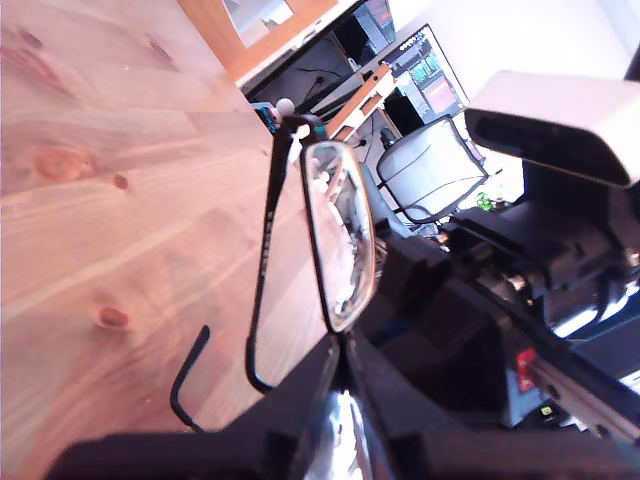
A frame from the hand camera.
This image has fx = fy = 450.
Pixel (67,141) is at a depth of 26.8 cm.
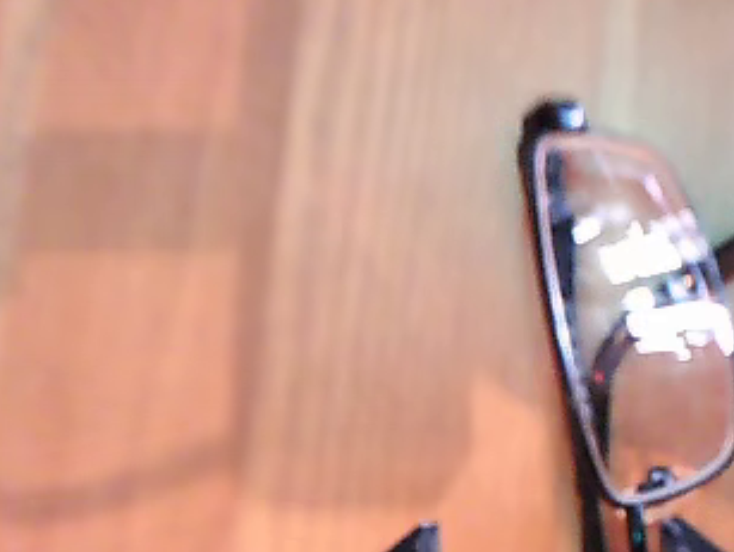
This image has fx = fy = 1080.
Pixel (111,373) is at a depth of 16.7 cm.
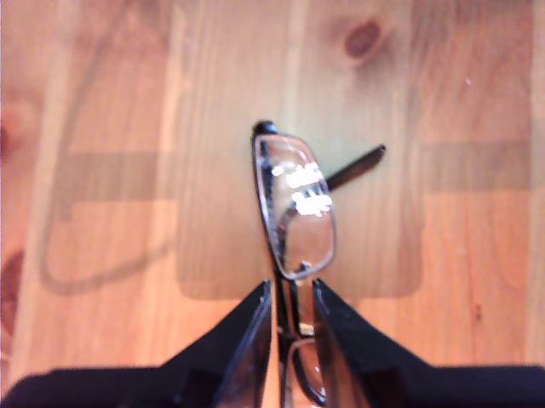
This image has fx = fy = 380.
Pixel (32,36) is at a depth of 15.4 cm.
